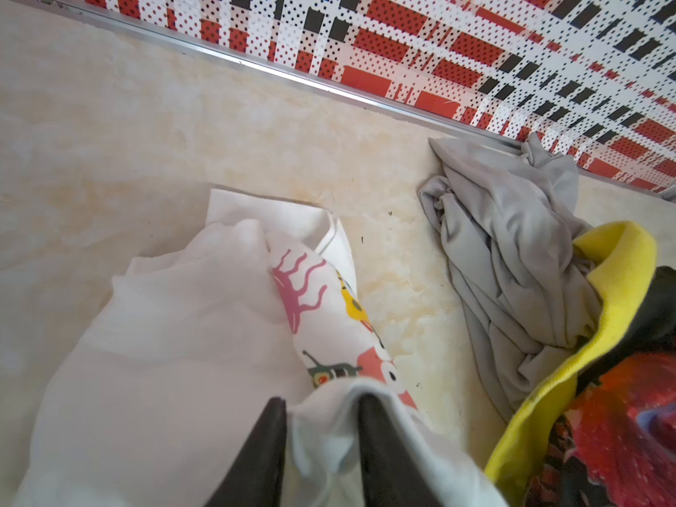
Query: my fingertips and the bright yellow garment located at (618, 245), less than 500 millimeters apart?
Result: yes
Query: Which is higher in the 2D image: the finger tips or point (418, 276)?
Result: point (418, 276)
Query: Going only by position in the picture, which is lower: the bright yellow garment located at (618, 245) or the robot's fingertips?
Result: the robot's fingertips
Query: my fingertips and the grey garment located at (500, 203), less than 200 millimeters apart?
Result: no
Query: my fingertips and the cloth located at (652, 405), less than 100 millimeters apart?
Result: no
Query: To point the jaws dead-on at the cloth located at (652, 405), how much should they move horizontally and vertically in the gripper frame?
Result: right 200 millimeters; down 67 millimeters
